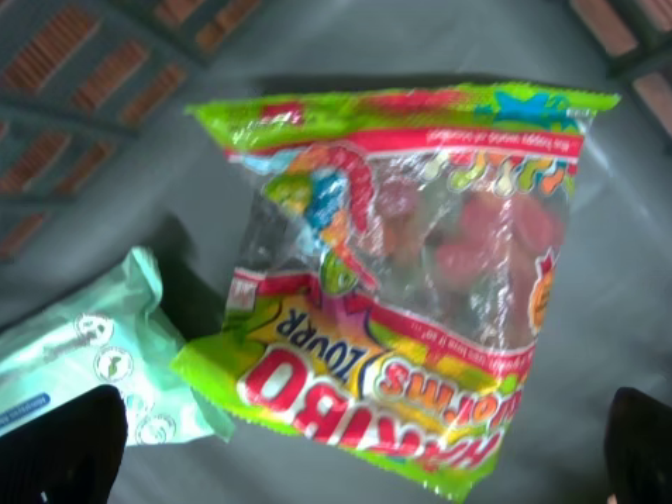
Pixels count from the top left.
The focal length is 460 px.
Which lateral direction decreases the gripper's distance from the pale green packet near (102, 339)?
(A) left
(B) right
(A)
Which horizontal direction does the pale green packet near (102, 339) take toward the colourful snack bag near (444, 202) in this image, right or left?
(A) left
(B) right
(B)
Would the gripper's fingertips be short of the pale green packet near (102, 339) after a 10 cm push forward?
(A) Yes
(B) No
(B)
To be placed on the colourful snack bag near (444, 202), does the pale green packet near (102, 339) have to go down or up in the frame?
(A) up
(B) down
(A)
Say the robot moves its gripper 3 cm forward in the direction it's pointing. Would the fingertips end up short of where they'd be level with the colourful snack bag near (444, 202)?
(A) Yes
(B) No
(A)
